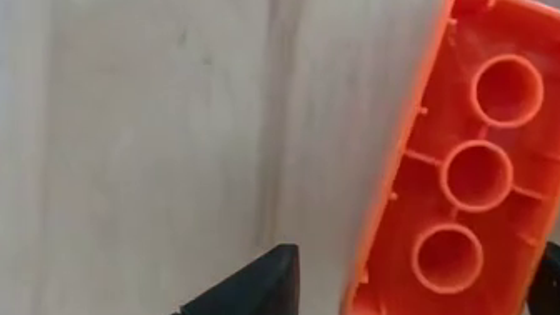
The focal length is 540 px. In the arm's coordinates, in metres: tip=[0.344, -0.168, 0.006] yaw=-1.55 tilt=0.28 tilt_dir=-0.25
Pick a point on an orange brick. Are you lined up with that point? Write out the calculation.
Orange brick: at (482, 167)
Where the gripper would land: (409, 259)
Gap right in the image: about 0.011 m
Gap up in the image: about 0.020 m
Image right, in the arm's axes = (cos(yaw), sin(yaw)) = (cos(-1.55), sin(-1.55)) = (0.021, -1.000)
Image up, in the arm's axes = (-sin(yaw), cos(yaw)) = (1.000, 0.021)
Move = gap right * image right + gap up * image up = 0.011 * (0.021, -1.000) + 0.020 * (1.000, 0.021) = (0.020, -0.011) m
Goal = tip + move = (0.344, -0.168) + (0.020, -0.011) = (0.364, -0.179) m
Length of the move = sqrt(0.020^2 + (-0.011)^2) = 0.023 m
Lined up (within 0.02 m)? 0.023 >= 0.02, so no
